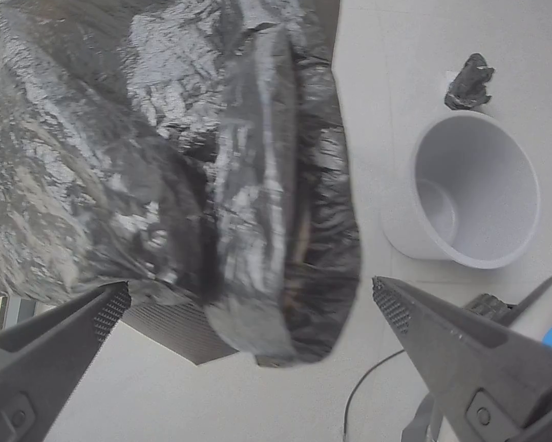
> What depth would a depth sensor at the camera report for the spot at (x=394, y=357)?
Approx. 51.7cm
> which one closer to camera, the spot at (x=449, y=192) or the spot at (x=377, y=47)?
The spot at (x=449, y=192)
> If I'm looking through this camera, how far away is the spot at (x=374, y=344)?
Approx. 52.6cm
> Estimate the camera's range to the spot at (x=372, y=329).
Approx. 53.2cm
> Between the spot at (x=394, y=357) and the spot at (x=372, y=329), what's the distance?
Approx. 7.6cm
